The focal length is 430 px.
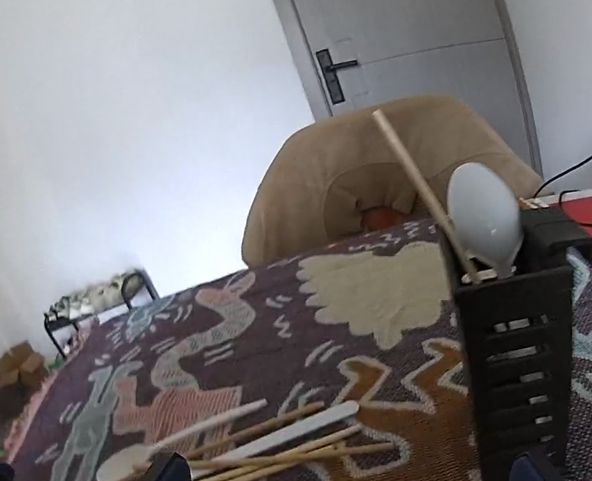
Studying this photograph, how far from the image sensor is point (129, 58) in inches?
65.82

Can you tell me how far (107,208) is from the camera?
1936 millimetres

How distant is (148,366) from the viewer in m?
0.445

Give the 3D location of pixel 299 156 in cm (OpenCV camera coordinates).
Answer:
(0.4, -16.4, 81.9)

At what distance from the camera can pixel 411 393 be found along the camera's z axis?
0.867 feet

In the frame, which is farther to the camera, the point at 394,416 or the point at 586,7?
the point at 586,7

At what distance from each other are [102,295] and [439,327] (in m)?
1.825

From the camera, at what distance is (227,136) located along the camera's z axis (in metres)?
1.765

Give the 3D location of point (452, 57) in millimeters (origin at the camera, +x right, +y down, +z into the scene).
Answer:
(587, -770, 1536)

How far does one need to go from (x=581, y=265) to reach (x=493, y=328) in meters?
0.260

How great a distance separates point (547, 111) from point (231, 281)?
1.412 meters

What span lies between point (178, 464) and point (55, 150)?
2.166m

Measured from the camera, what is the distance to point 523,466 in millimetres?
84

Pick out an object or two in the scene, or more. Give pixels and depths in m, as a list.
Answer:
- white spoon bowl (484,223): 0.184 m

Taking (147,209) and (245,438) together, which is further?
(147,209)

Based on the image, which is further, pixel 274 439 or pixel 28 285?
pixel 28 285

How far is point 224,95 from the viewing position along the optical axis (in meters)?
1.705

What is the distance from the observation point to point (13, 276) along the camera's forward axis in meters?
2.136
